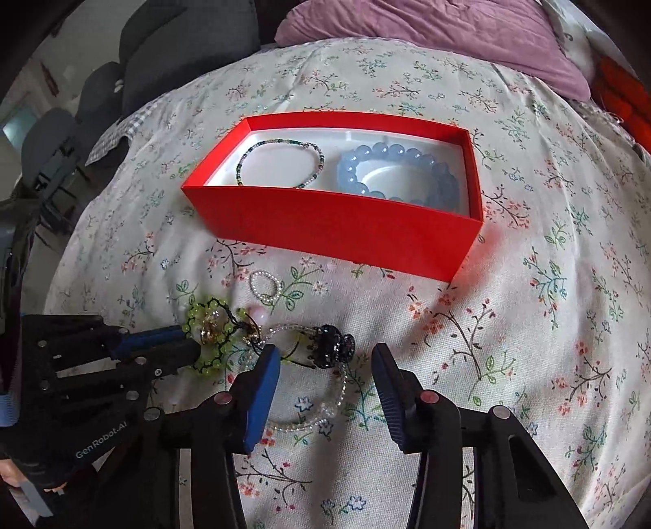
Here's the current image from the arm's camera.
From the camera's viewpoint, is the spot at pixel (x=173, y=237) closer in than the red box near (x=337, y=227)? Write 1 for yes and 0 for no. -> 0
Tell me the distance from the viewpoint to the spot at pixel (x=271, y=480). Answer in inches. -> Its depth is about 4.2 in.
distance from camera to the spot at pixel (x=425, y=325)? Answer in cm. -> Around 13.1 cm.
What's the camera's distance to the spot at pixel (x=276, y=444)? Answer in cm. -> It's 11.7 cm away.
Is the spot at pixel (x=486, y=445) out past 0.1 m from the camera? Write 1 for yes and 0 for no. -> 0
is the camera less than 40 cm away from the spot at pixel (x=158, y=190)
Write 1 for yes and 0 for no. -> 1
